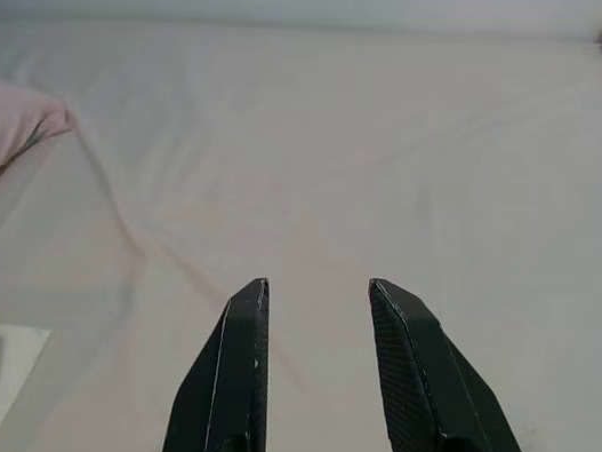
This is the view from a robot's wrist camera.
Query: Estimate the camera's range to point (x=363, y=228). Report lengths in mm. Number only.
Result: 545
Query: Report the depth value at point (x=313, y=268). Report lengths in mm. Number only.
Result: 504
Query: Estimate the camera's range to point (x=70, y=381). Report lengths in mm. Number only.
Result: 420
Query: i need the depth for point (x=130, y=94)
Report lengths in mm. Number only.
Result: 746
